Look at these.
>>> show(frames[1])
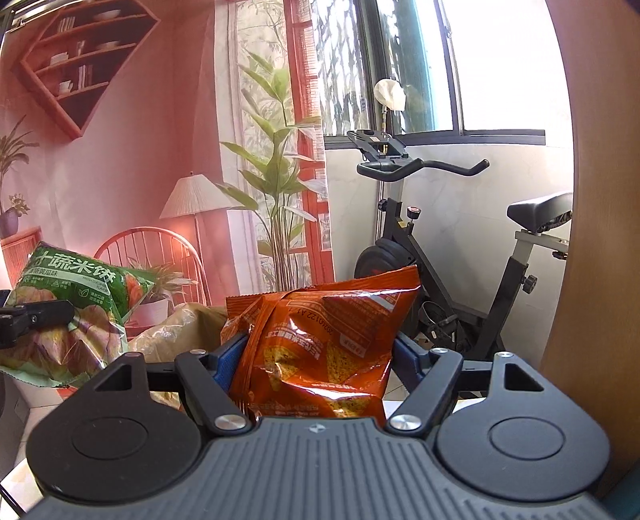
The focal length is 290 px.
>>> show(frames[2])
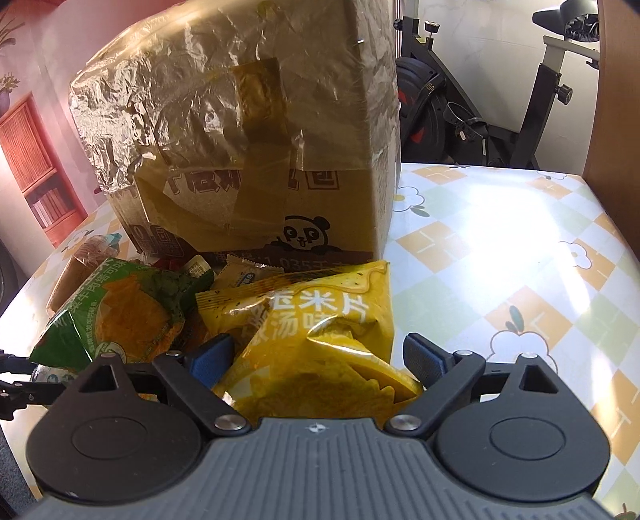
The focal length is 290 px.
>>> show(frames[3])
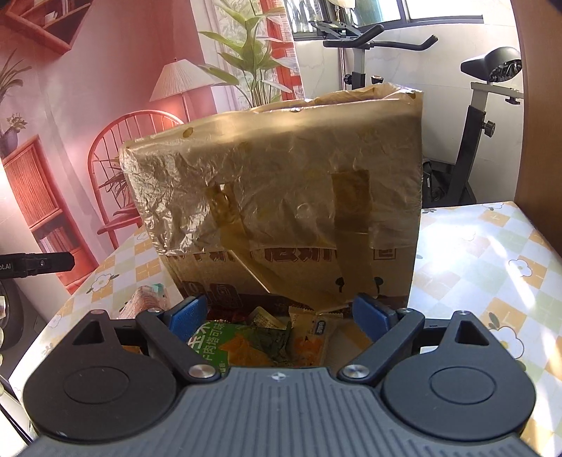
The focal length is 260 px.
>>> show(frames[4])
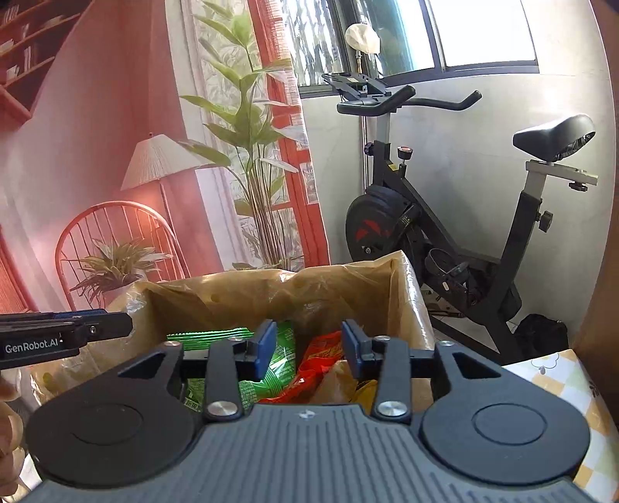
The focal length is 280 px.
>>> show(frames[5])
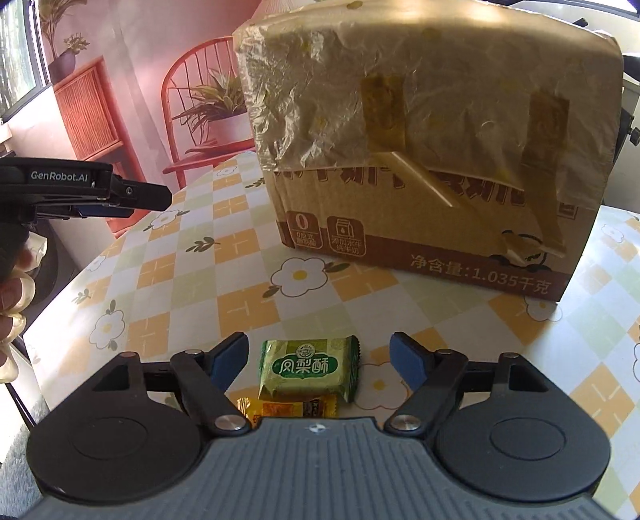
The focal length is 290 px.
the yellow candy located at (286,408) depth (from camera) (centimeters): 17.4
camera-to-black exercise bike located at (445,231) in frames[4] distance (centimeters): 86.8
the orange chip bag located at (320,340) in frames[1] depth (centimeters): 11.2
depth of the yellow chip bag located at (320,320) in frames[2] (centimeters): 10.9
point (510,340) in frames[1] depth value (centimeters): 103.7
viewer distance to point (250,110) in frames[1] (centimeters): 87.3
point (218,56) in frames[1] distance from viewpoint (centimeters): 76.6
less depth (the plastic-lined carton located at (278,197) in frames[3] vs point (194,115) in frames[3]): plastic-lined carton located at (278,197) in frames[3]
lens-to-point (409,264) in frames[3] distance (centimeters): 21.8
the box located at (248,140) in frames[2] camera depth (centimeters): 16.7
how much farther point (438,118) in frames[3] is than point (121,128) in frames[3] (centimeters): 26.9
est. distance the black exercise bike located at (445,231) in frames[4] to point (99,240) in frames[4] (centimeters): 105.5
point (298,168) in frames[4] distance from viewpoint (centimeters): 92.1
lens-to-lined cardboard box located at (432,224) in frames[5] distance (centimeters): 21.8
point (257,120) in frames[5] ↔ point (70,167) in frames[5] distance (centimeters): 16.0
